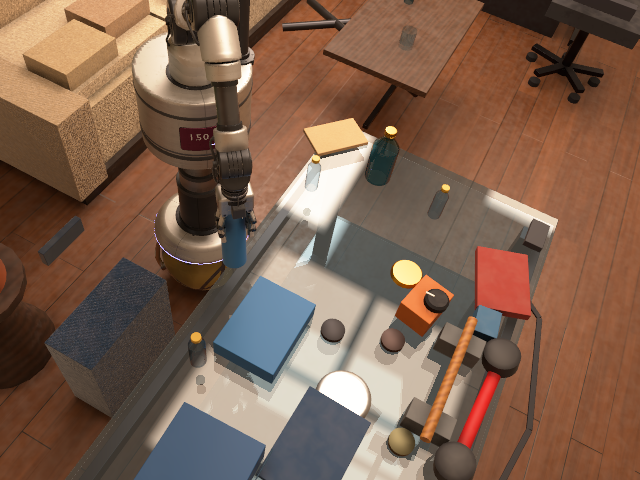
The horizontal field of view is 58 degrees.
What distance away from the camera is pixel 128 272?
199.0cm

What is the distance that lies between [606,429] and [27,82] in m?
2.719

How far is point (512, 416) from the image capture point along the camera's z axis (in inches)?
92.14

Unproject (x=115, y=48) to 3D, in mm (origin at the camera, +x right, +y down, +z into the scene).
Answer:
(-878, -822, 2501)

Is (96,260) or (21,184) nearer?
(96,260)

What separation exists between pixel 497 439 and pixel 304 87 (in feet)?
6.976

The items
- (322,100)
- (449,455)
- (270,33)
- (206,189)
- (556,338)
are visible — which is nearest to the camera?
(449,455)

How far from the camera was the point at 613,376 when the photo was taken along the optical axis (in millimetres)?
2505

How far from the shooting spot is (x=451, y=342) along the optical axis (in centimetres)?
159.1

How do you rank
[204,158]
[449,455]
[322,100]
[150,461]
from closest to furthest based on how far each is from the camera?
[150,461] < [449,455] < [204,158] < [322,100]

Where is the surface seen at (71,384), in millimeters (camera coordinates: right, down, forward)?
(-876, 509, 2053)

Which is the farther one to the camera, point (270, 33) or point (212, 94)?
point (270, 33)

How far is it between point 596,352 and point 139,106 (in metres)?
2.139

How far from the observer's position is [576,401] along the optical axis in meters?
2.414

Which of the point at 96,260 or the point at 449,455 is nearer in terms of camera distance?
the point at 449,455

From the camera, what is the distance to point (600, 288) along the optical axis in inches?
109.23

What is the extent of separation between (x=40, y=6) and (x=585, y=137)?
2.968 meters

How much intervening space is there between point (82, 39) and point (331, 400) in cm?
187.5

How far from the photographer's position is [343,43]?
2732 mm

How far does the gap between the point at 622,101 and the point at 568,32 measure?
71.1 centimetres

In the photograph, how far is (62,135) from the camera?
89.47 inches

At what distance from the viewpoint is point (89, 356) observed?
180.0 centimetres

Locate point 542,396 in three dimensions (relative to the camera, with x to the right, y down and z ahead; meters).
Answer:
(0.920, 0.647, 2.408)
